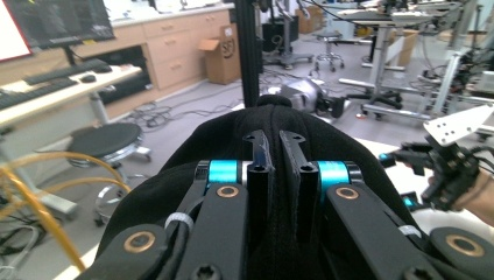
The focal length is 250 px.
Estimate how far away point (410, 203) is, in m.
0.368
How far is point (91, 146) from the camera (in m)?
1.078
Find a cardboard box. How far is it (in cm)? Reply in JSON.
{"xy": [223, 60], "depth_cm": 297.0}
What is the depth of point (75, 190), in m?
1.563
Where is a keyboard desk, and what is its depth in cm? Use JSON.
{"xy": [60, 88], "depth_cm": 127.2}
